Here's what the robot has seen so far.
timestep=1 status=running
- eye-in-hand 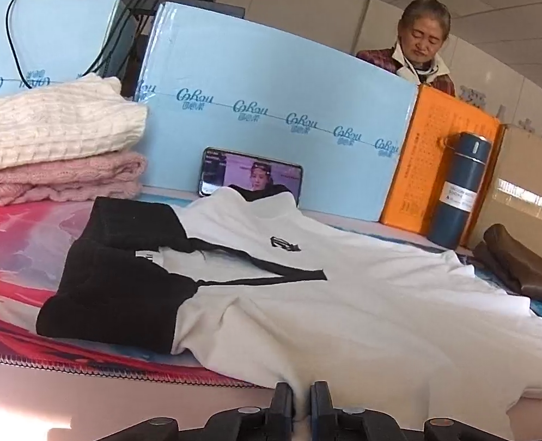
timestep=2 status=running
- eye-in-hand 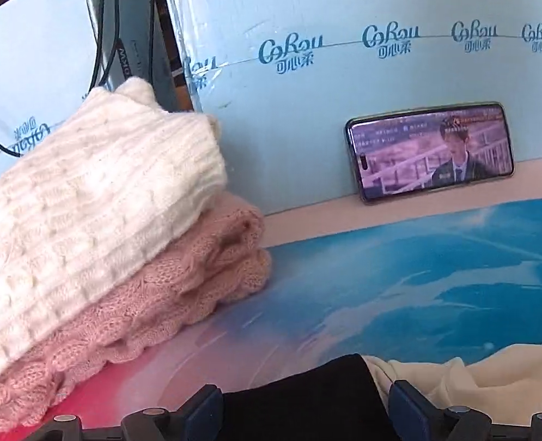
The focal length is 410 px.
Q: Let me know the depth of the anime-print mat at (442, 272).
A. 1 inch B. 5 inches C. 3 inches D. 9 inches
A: D
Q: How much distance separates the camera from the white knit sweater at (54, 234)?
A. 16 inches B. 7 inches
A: B
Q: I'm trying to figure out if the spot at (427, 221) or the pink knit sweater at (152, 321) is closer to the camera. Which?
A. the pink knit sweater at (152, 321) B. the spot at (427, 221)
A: A
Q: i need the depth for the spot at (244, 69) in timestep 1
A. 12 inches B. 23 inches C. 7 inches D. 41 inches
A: B
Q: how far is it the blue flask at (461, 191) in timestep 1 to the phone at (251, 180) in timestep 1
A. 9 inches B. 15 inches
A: B
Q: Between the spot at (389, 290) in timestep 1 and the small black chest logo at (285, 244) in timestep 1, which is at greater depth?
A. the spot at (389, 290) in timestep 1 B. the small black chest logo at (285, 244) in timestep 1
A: B
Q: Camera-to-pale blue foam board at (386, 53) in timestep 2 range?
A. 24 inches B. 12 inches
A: B
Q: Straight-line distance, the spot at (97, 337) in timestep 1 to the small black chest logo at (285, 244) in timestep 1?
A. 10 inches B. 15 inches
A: A
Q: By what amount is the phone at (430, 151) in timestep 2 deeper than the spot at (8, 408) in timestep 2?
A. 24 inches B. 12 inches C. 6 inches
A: C
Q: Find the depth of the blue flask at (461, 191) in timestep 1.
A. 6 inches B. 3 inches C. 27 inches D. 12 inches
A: C
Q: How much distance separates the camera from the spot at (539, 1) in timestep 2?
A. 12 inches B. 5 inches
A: A
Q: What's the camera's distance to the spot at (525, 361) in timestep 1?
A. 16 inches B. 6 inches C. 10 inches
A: C
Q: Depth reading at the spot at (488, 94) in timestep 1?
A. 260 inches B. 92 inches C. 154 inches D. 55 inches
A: C
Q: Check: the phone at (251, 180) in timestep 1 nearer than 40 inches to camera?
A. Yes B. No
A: A
